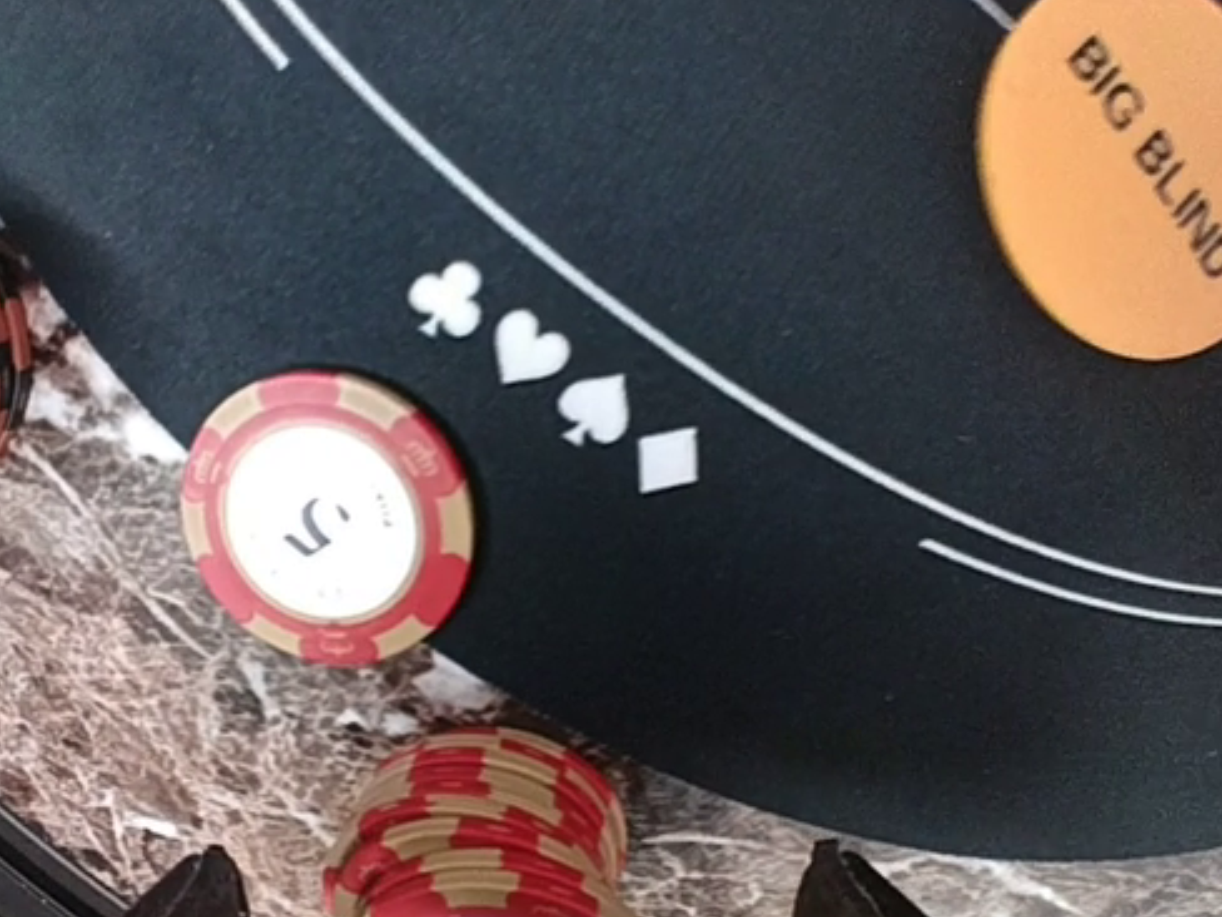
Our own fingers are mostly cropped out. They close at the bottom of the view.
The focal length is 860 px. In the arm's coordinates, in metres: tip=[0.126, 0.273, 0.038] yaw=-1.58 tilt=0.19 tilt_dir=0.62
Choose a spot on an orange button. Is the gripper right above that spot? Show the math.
Orange button: at (1138, 144)
Spot straight below the gripper: (521, 905)
Gap right in the image ~ 0.073 m
Gap up in the image ~ 0.092 m
Image right, in the arm's axes = (cos(yaw), sin(yaw)) = (cos(-1.58), sin(-1.58)) = (-0.009, -1.000)
Image up, in the arm's axes = (-sin(yaw), cos(yaw)) = (1.000, -0.009)
Move = gap right * image right + gap up * image up = 0.073 * (-0.009, -1.000) + 0.092 * (1.000, -0.009) = (0.091, -0.074) m
Goal = tip + move = (0.126, 0.273) + (0.091, -0.074) = (0.217, 0.199) m
Length of the move = sqrt(0.091**2 + (-0.074)**2) = 0.117 m
Lined up (within 0.02 m)? 0.117 >= 0.02, so no
